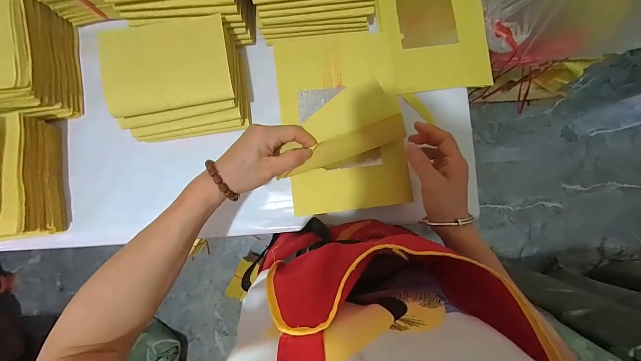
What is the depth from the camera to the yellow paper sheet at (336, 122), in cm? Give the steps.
Edge pixels: (281, 176), (404, 130)
True span parallel to the image plane ≈ 15.3 cm
Span in pixels = √((404 - 281)² + (176 - 130)²) = 131 px
Focal length ≈ 270 px
Distance from the camera = focal length · true span / span in pixels = 270 · 15.3 / 131 = 31.5 cm
